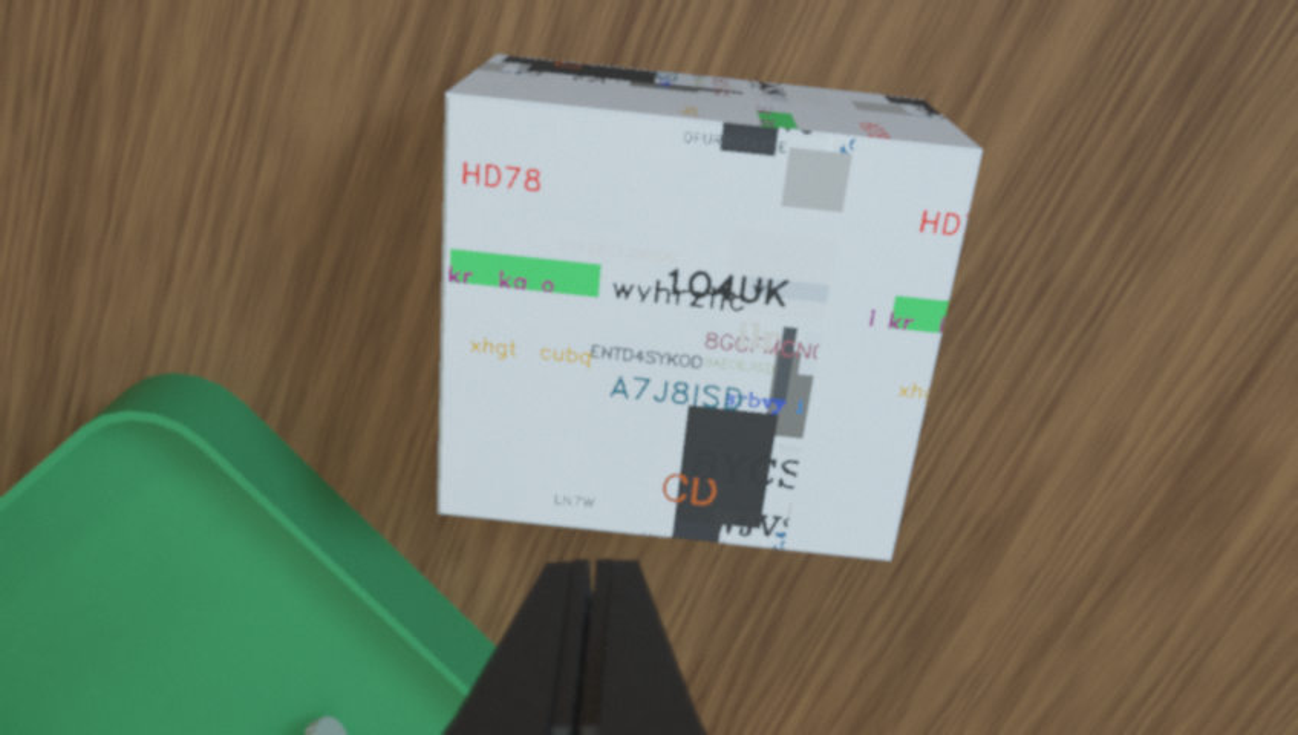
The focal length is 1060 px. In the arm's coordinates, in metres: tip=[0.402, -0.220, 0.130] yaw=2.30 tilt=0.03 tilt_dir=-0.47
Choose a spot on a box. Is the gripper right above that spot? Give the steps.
Box: at (691, 302)
Going straight down, the gripper lands at: (634, 332)
Offset right in the image: about 0.010 m
Offset up in the image: about 0.006 m
Image right, in the arm's axes = (cos(yaw), sin(yaw)) = (cos(2.30), sin(2.30)) = (-0.666, 0.746)
Image up, in the arm's axes = (-sin(yaw), cos(yaw)) = (-0.746, -0.666)
Move = offset right * image right + offset up * image up = 0.010 * (-0.666, 0.746) + 0.006 * (-0.746, -0.666) = (-0.011, 0.003) m
Goal = tip + move = (0.402, -0.220) + (-0.011, 0.003) = (0.391, -0.217) m
Length of the move = sqrt((-0.011)^2 + 0.003^2) = 0.011 m
Lined up (within 0.02 m)? 0.011 < 0.02, so yes
